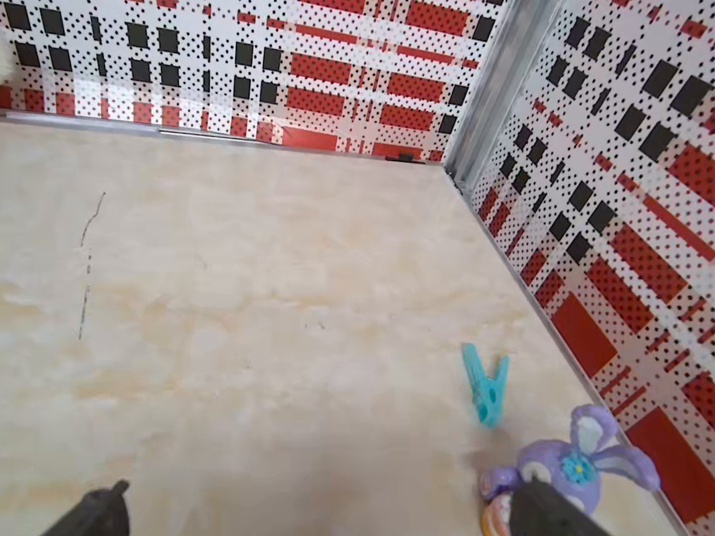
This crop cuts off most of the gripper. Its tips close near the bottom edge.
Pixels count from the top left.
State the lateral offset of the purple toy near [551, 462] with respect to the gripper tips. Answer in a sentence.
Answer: The lateral shift required before the jaws line up with the purple toy near [551, 462] is 10.8 cm to the right.
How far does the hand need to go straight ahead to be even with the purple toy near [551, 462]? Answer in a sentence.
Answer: Projected onto the approach axis, the distance from the fingertips to the purple toy near [551, 462] comes to 8.1 cm.
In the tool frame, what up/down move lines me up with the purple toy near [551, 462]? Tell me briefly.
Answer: Move 7.2 cm down.
